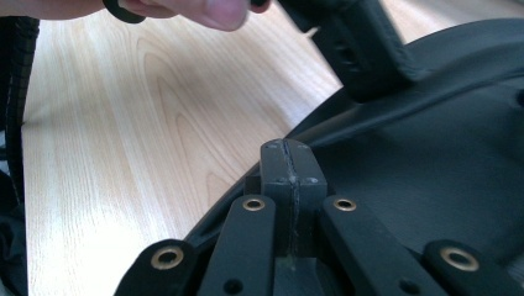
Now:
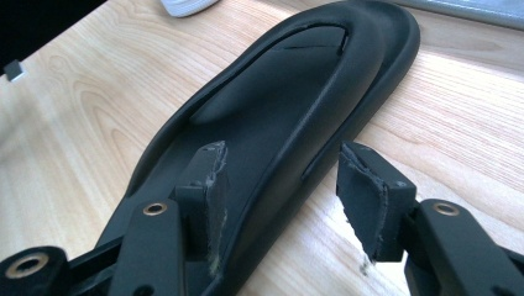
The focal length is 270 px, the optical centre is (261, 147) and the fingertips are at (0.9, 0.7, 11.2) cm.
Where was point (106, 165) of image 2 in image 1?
[166, 160]
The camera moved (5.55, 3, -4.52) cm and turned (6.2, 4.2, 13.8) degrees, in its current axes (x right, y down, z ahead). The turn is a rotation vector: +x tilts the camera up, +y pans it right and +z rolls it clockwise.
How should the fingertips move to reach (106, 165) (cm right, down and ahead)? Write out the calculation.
Match in image 1: (166, 160)
Lens distortion: small
Corrected for the turn = (166, 160) rotated by (-6.2, -4.2, -13.8) degrees = (151, 216)
Disparity in y = 216 − 165 = 51 px
Pixels from centre = 216 − 147 = 69 px
Depth = (focal length × move down − pixels from centre × move ahead) ÷ disparity = (270 × 3 − 69 × (-4.52)) ÷ 51 = (810 − (-311.88)) ÷ 51 = 1121.88 ÷ 51 = 22.0 cm
Right of the camera = (x − centre x) × depth ÷ focal length = (106 − 261) × 22.0 ÷ 270 = -12.6 cm
Down from the camera = (y − centre y) × depth ÷ focal length = (165 − 147) × 22.0 ÷ 270 = 1.5 cm
Offset = (right, down, depth) − fingertips = (-12.6, 1.5, 22.0) − (0.9, 0.7, 11.2) = (-13.5, 0.8, 10.8) cm
Would the fingertips close on that exact spot? no
